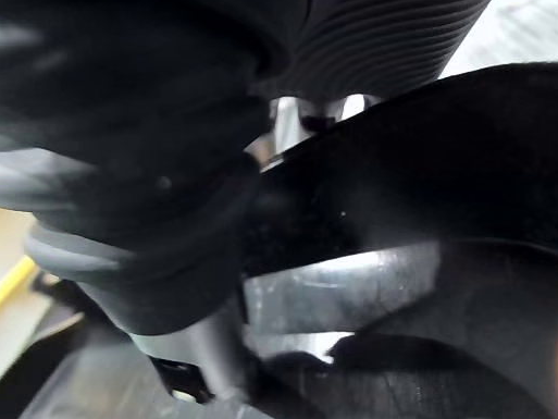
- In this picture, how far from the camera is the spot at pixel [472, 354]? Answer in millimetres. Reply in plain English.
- In camera coordinates, the spot at pixel [472, 354] has a depth of 172 millimetres.
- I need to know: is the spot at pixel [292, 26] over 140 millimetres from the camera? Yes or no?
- no
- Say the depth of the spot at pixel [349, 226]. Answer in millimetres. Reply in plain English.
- The spot at pixel [349, 226] lies at roughly 100 millimetres from the camera.
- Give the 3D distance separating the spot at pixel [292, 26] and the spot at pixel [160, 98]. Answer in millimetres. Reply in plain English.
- Measured point to point, the spot at pixel [292, 26] and the spot at pixel [160, 98] are 32 millimetres apart.
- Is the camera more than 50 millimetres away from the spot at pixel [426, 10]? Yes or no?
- yes
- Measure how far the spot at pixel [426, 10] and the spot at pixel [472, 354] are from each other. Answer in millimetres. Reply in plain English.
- Measured in 3D, the distance from the spot at pixel [426, 10] to the spot at pixel [472, 354] is 173 millimetres.
